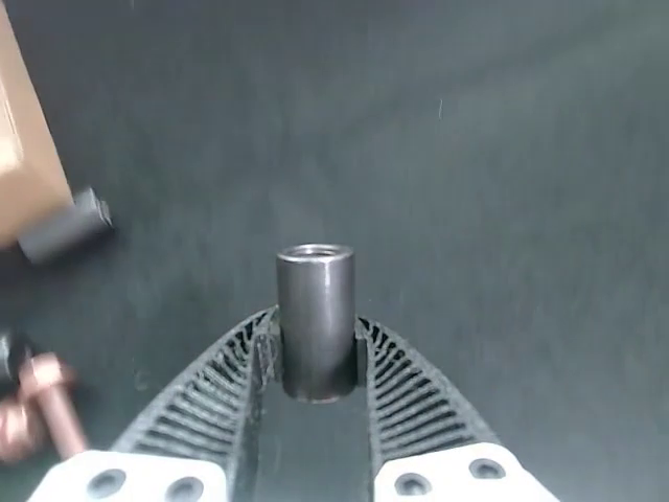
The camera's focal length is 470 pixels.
Where is the upright dark sleeve at column 314, row 315 relative to the loose sleeve at column 63, row 232 in the image, left or right? -> right
Tell me whether the loose sleeve at column 63, row 232 needs to go down or up in the image to reach the upright dark sleeve at column 314, row 315. -> down
With the gripper camera view in mind, would the upright dark sleeve at column 314, row 315 be narrower than 30 millimeters? -> yes
hey, quick one: if someone slid the upright dark sleeve at column 314, row 315 over to the loose sleeve at column 63, row 232, would it be getting closer to the camera or farther from it? -> farther
